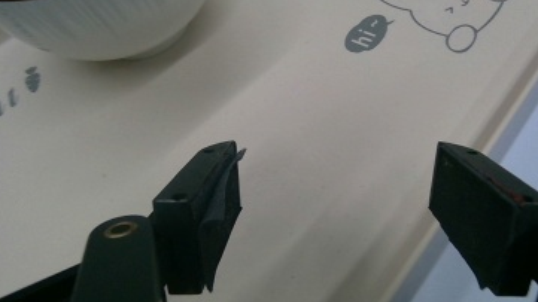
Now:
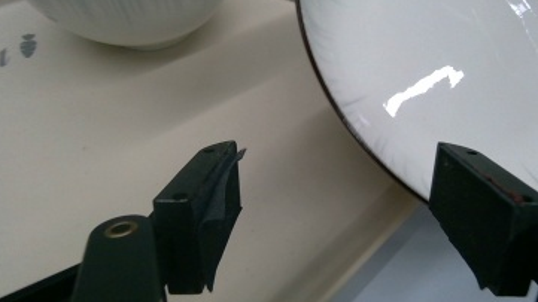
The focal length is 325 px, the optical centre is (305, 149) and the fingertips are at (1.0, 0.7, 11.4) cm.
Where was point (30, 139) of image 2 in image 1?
[52, 174]
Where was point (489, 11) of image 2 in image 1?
out of view
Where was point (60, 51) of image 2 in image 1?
[63, 79]
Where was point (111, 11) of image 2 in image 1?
[90, 25]
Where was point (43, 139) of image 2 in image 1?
[64, 172]
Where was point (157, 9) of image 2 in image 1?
[137, 10]
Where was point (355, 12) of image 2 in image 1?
out of view
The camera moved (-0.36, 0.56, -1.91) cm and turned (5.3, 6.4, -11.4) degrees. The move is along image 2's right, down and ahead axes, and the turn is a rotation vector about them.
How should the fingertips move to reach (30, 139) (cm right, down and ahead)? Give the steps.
Same point in image 1: (52, 174)
Lens distortion: small
With the camera's turn undone = (52, 174) rotated by (-5.3, -6.4, 11.4) degrees = (-16, 148)
Parallax in x = -16 − 30 = -46 px
Pixels from centre = -16 − 305 = -321 px
Depth = (focal length × move right − pixels from centre × move ahead) ÷ parallax = (325 × (-0.36) − (-321) × (-1.91)) ÷ (-46) = (-117 − 613.11) ÷ (-46) = -730.11 ÷ (-46) = 15.9 cm
Right of the camera = (x − centre x) × depth ÷ focal length = (30 − 305) × 15.9 ÷ 325 = -13.5 cm
Down from the camera = (y − centre y) × depth ÷ focal length = (139 − 149) × 15.9 ÷ 325 = -0.5 cm
Offset = (right, down, depth) − fingertips = (-13.5, -0.5, 15.9) − (1.0, 0.7, 11.4) = (-14.5, -1.2, 4.5) cm
Would closing now pinch that exact spot? no
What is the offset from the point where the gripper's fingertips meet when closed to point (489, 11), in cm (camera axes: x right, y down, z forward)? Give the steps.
Same point in image 1: out of view, so can't triangulate
Depth by eye ≈ 16.8 cm
Right of the camera = (x − centre x) × depth ÷ focal length = (489 − 305) × 16.8 ÷ 325 = 9.5 cm
Down from the camera = (y − centre y) × depth ÷ focal length = (11 − 149) × 16.8 ÷ 325 = -7.1 cm
Offset = (right, down, depth) − fingertips = (9.5, -7.1, 16.8) − (1.0, 0.7, 11.4) = (8.5, -7.8, 5.4) cm
Would closing now pinch that exact spot? no
